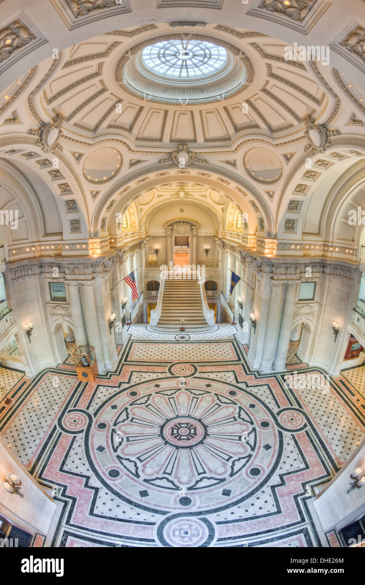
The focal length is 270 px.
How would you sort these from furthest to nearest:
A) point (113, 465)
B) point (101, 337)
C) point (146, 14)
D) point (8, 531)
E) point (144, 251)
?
point (144, 251) → point (101, 337) → point (113, 465) → point (8, 531) → point (146, 14)

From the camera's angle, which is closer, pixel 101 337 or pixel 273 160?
pixel 273 160

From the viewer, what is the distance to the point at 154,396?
1234cm

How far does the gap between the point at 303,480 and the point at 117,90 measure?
13.8 m

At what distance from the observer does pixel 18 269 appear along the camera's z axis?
40.3 feet

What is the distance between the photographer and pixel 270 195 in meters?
12.6

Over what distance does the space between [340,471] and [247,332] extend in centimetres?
974

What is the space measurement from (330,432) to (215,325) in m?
10.7

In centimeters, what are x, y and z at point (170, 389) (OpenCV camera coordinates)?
(-55, 458, 1277)

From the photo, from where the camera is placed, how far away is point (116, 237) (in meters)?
15.8

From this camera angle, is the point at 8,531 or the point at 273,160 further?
the point at 273,160

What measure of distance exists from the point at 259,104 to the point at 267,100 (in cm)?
38

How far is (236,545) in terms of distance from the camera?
6887 millimetres

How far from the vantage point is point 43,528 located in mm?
7078

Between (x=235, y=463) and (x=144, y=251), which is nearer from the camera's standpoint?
(x=235, y=463)

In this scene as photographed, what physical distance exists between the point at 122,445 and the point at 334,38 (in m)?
11.9

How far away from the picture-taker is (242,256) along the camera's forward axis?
676 inches

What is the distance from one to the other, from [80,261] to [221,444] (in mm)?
9779

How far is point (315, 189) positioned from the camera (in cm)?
1216

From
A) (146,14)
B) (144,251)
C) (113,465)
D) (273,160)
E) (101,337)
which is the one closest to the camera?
(146,14)

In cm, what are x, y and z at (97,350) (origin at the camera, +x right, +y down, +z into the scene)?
(-439, 298, 1392)

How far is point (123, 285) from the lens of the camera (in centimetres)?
1827

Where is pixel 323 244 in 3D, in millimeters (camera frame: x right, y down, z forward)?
(6937, -2361, 13359)
